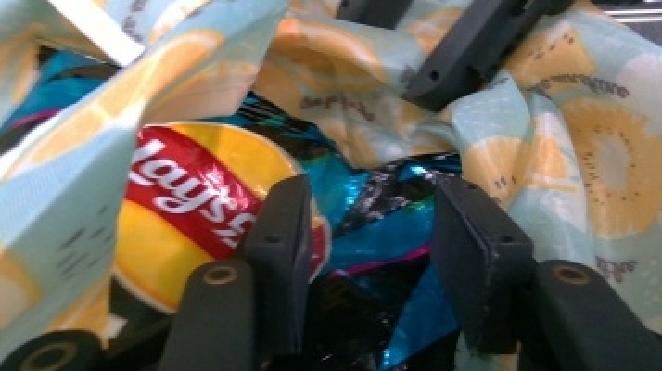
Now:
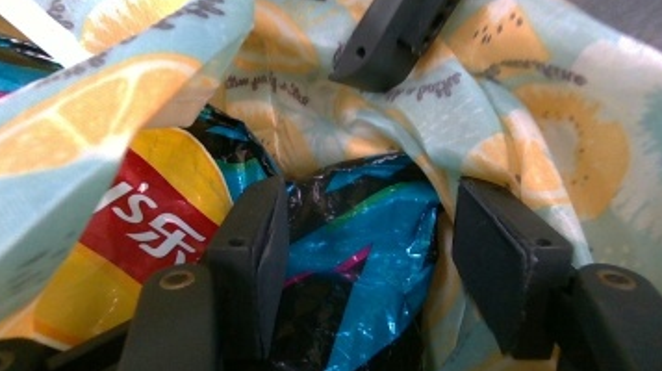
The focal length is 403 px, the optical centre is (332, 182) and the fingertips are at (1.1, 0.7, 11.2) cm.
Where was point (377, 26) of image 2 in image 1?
[451, 55]
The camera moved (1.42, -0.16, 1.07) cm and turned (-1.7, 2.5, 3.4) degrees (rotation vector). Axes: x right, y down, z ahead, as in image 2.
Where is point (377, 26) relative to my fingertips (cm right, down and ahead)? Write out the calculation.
Same point in image 1: (451, 55)
Lens distortion: small
Without the rotation = (451, 55) rotated by (1.7, -2.5, -3.4) degrees = (425, 37)
Disparity in x = 425 - 377 = 48 px
Pixels from centre = 425 - 332 = 93 px
Depth = (focal length * move right - pixels from centre * move ahead) / disparity = (403 * 1.42 - 93 * 1.07) / 48 = (572.26 - 99.51) / 48 = 472.75 / 48 = 9.8 cm
Right of the camera = (x - centre x) * depth / focal length = (377 - 332) * 9.8 / 403 = 1.1 cm
Down from the camera = (y - centre y) * depth / focal length = (26 - 182) * 9.8 / 403 = -3.8 cm
Offset = (right, down, depth) - fingertips = (1.1, -3.8, 9.8) - (1.1, 0.7, 11.2) = (0.0, -4.5, -1.4) cm
Is that point where the fingertips would close? no
